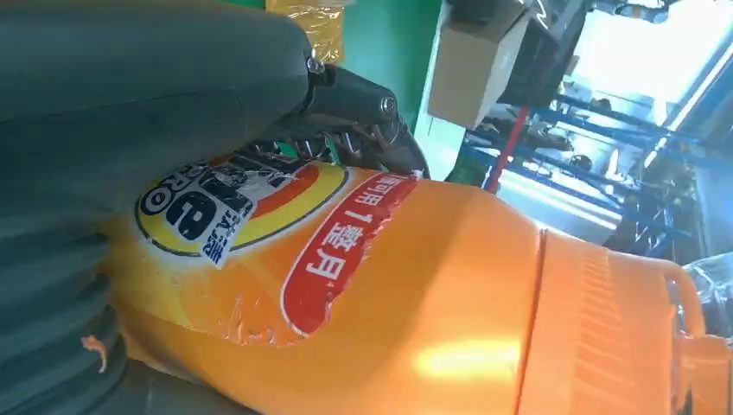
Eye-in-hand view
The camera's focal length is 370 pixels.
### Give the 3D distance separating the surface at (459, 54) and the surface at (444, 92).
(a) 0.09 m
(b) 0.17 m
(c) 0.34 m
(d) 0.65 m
(a) 0.09 m

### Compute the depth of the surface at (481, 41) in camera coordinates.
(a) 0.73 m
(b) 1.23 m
(a) 0.73 m

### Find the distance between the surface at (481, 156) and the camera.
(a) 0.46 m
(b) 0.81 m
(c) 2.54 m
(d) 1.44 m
(c) 2.54 m

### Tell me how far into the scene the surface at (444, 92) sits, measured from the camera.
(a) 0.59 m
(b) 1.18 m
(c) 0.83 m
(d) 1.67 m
(c) 0.83 m

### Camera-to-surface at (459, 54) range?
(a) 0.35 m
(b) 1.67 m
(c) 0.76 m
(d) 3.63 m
(c) 0.76 m

